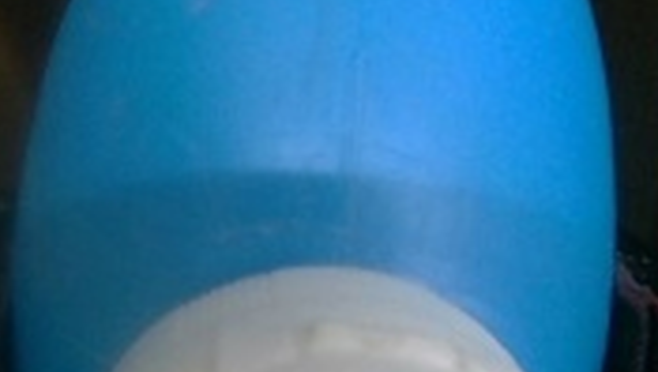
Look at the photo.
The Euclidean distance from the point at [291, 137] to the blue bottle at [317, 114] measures 3 millimeters.
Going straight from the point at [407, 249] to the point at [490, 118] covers 14 millimeters.
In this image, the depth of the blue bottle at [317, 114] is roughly 69 millimeters.
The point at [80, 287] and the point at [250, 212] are 17 millimeters apart.
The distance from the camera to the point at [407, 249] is 72 millimeters.
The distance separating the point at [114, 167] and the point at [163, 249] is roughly 9 millimeters.
